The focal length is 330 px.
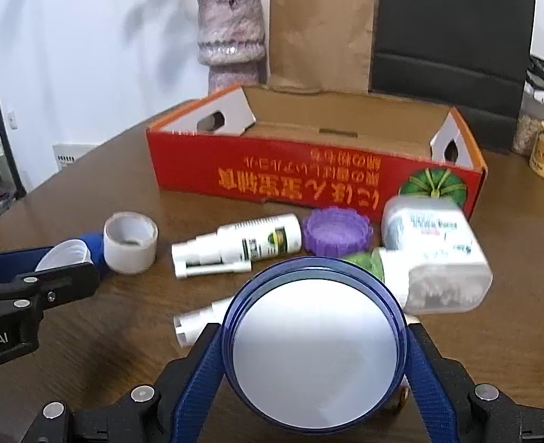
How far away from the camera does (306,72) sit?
0.563 metres

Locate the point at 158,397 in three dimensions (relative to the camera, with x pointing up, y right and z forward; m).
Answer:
(-0.043, -0.030, 0.071)

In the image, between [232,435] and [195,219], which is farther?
[195,219]

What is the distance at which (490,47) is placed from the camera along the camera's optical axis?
0.371m

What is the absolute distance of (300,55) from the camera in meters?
0.553

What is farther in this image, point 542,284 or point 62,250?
point 542,284

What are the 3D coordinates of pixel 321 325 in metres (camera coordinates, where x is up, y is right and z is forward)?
(-0.038, 0.018, 0.114)

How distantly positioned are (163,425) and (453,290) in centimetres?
18.7

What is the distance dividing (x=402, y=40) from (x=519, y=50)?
0.191 meters

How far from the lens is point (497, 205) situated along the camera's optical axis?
0.309 m

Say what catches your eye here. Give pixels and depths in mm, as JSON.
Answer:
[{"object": "blue-rimmed round lid", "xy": [315, 346], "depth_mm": 109}]

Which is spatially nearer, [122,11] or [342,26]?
[342,26]

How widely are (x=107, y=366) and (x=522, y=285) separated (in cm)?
31.4

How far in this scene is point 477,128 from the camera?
44.5 cm

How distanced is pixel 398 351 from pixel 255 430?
91 millimetres

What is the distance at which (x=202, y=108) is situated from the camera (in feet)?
1.323

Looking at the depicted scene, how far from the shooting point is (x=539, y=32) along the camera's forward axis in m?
0.382

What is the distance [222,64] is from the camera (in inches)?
21.94
